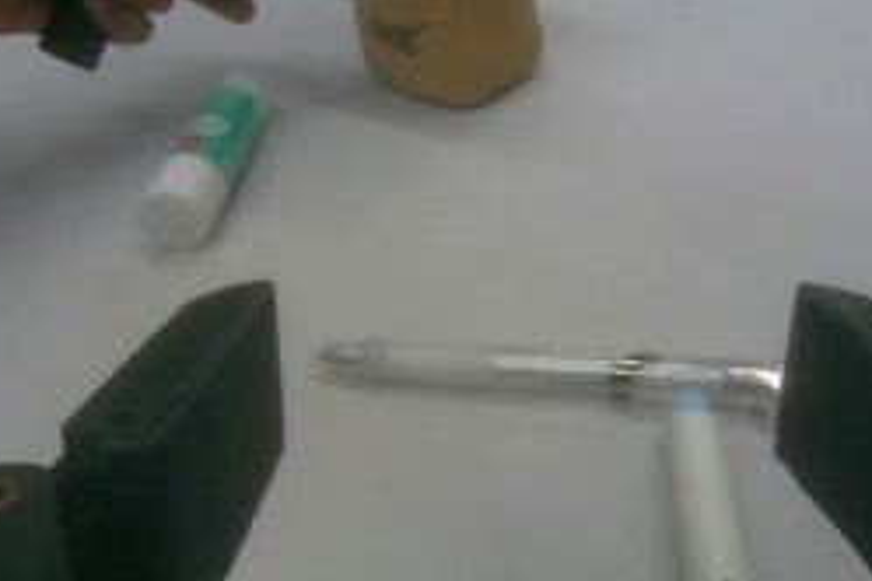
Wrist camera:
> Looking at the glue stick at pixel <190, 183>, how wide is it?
It's about 2.4cm across.
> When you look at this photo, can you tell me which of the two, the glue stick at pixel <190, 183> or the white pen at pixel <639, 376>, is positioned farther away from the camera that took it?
I think the glue stick.
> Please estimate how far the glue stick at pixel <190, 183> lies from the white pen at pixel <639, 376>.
Somewhere around 16.8cm.
